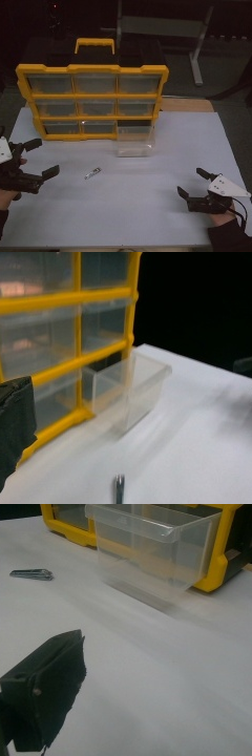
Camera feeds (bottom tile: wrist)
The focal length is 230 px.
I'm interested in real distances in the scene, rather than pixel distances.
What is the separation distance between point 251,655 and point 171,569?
0.385 feet

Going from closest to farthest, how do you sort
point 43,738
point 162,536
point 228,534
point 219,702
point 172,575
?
point 43,738
point 219,702
point 162,536
point 172,575
point 228,534

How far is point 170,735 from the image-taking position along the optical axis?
153 millimetres

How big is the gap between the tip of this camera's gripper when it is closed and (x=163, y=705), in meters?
0.080

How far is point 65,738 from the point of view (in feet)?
0.507

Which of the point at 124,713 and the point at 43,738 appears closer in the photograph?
the point at 43,738

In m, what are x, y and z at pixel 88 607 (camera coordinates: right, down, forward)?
(-0.043, -0.027, 0.277)

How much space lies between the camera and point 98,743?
0.151 meters

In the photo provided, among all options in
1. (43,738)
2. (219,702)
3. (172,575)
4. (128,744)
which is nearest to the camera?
(43,738)

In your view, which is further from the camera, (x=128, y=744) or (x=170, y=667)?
(x=170, y=667)

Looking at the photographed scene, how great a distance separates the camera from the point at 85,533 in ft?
1.391

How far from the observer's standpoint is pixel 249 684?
0.185 m

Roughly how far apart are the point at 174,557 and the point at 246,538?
159mm

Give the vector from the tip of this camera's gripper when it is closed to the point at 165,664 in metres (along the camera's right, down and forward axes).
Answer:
(0.012, 0.025, 0.094)

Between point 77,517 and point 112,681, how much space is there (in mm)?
358

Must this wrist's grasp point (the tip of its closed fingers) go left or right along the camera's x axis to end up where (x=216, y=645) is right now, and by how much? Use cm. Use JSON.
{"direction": "right", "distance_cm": 7.0}

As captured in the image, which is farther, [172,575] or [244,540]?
[244,540]

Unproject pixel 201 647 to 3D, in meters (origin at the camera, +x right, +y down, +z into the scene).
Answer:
(0.077, 0.017, 0.222)

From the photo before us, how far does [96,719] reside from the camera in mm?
164

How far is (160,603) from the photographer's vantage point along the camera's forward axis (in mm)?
287

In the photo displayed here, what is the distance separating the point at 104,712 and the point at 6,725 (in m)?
0.109

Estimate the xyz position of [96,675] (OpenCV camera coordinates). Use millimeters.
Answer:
(-24, 38, 196)

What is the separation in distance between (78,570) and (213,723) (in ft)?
0.936

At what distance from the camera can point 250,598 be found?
0.982 ft

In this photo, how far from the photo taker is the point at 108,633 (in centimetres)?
23.9

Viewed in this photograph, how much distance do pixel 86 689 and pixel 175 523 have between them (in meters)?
0.231

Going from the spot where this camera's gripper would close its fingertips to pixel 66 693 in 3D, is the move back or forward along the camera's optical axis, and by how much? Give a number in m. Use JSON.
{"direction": "back", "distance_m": 0.032}
